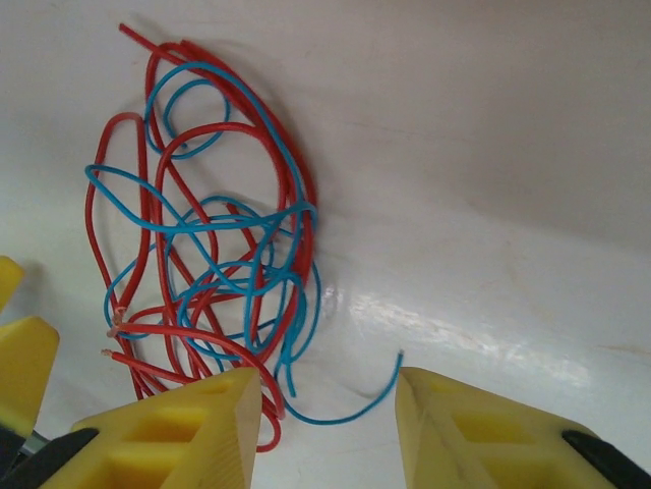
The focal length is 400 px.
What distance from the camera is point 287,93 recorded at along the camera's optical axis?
145mm

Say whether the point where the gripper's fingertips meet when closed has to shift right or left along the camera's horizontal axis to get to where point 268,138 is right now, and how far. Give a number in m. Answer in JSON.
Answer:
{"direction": "left", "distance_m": 0.021}

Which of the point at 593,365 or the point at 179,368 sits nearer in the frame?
the point at 593,365

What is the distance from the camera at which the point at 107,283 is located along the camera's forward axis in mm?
218

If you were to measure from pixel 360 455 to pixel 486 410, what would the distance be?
13.0 cm

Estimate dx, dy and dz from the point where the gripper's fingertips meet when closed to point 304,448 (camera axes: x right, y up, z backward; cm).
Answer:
(-1.1, -6.7, -10.2)

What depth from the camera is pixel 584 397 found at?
0.133m

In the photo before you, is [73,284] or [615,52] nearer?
[615,52]

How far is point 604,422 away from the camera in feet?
0.436

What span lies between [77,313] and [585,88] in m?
0.273

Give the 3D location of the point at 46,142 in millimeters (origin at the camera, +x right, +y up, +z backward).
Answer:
(-146, 54, -208)

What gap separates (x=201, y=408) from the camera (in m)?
0.071

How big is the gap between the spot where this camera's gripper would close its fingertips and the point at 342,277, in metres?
0.068

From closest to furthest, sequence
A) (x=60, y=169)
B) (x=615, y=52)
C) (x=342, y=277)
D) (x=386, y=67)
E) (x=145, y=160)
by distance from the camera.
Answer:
(x=615, y=52) < (x=386, y=67) < (x=342, y=277) < (x=145, y=160) < (x=60, y=169)

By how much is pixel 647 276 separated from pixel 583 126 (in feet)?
0.157

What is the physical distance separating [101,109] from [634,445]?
250 millimetres

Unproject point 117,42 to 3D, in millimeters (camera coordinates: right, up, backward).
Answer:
(-89, 87, -170)

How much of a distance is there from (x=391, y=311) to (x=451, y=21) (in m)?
0.099

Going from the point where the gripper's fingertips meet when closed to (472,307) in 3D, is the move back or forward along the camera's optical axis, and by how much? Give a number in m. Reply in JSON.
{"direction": "forward", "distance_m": 0.046}

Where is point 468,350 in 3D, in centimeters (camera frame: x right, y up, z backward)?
(5.3, -3.9, -14.6)

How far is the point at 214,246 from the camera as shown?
0.176 metres

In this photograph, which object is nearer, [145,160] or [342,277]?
[342,277]

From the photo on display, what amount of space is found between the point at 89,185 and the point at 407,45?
16.8 cm

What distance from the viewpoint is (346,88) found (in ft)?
0.446

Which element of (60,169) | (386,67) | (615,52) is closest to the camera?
(615,52)

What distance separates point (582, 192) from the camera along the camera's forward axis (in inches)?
4.58

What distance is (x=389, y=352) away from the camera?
0.160m
